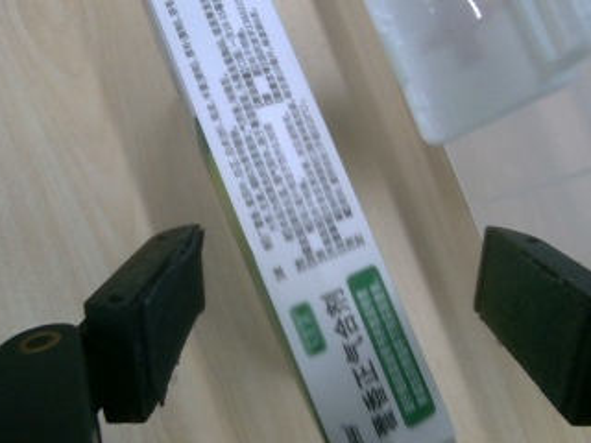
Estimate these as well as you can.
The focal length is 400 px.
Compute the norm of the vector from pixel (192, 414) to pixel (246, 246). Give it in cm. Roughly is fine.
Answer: 12 centimetres
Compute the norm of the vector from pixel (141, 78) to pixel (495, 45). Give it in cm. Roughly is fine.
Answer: 15 centimetres
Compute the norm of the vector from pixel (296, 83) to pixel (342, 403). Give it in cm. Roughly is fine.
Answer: 7 centimetres
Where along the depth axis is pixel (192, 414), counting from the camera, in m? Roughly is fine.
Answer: 0.17 metres
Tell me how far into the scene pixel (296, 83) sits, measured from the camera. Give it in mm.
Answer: 97 millimetres
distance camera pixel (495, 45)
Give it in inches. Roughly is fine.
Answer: 5 inches
